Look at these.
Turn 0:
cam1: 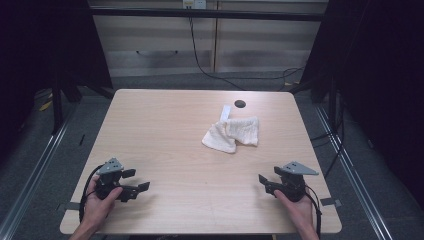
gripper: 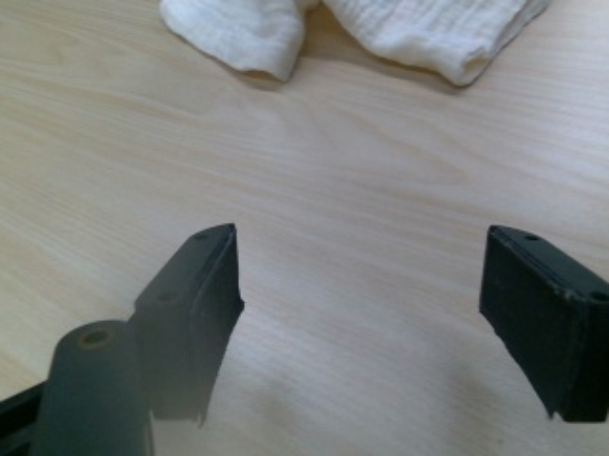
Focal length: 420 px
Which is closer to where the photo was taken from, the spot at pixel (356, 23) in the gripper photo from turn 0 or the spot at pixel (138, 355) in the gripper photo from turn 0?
spot at pixel (138, 355) in the gripper photo from turn 0
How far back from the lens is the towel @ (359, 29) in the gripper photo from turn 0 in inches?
8.1
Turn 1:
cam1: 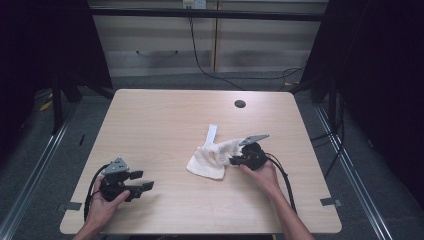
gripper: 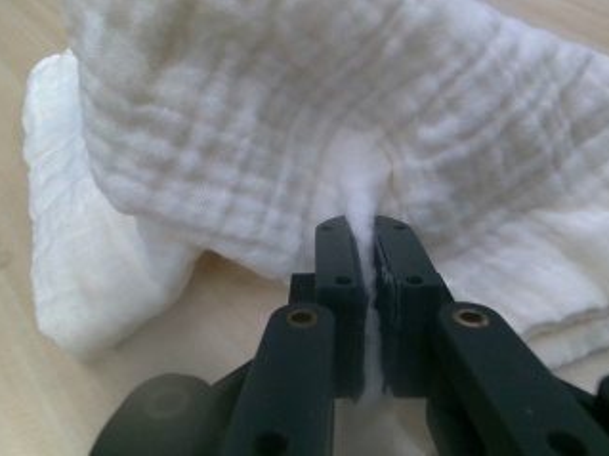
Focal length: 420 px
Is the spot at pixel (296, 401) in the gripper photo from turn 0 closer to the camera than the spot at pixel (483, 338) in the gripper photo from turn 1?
no
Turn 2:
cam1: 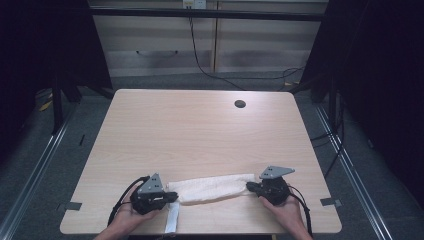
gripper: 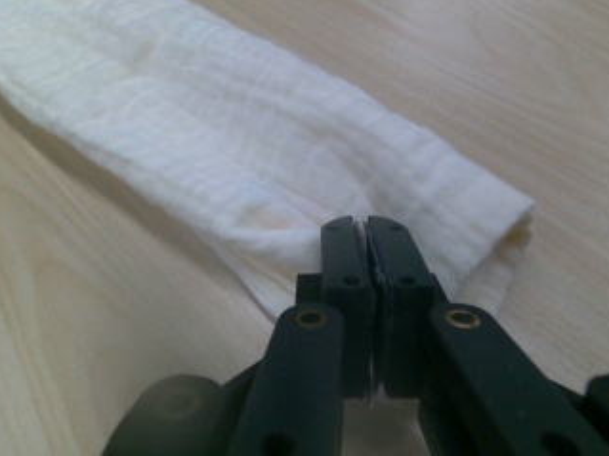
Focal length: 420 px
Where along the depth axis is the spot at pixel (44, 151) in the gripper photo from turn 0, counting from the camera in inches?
7.8
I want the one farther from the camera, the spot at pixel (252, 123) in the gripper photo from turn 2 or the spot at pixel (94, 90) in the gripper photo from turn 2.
spot at pixel (94, 90) in the gripper photo from turn 2
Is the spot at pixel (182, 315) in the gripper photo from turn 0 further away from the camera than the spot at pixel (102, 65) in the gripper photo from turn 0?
no
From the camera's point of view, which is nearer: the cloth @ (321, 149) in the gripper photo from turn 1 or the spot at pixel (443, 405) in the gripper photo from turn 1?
spot at pixel (443, 405) in the gripper photo from turn 1
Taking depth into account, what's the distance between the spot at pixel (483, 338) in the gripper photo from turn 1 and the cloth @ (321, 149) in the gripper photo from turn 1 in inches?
2.2
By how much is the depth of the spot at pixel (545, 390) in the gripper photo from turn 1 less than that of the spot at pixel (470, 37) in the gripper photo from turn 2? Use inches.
4.2
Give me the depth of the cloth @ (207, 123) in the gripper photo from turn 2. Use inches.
5.5
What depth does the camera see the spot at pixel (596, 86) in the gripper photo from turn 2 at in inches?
5.5
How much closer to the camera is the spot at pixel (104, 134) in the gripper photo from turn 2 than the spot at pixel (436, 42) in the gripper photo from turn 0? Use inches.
2.2
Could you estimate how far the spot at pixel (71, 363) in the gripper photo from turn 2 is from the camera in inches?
4.5
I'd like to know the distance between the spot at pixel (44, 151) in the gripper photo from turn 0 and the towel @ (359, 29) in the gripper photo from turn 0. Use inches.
6.4
